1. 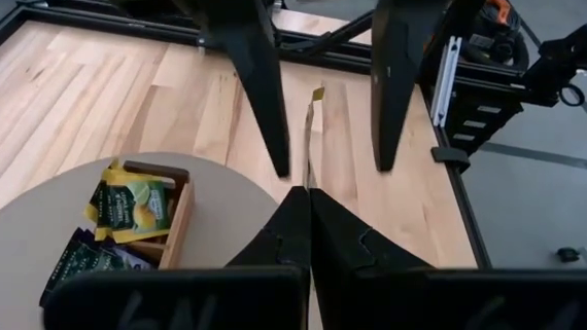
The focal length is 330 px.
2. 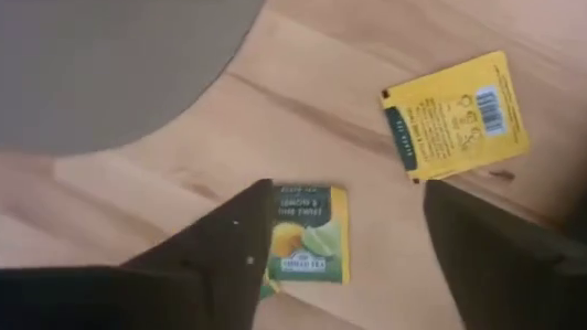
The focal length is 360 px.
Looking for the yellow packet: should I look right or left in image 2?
Right

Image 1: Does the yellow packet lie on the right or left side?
Left

